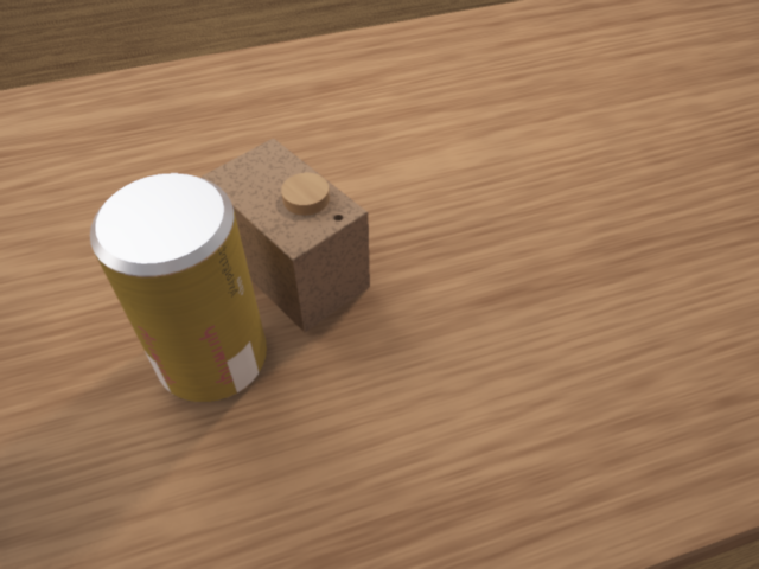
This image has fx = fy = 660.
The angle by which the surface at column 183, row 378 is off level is 90 deg.
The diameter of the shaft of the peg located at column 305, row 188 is 2.7 centimetres.
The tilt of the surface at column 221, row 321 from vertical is 0 deg.
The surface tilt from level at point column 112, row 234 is 0 deg.
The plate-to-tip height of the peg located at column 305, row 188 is 0.8 centimetres.
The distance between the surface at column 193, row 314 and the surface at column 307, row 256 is 7.7 centimetres.
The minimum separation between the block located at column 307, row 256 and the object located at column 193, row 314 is 1.9 centimetres.
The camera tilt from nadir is 39 deg.
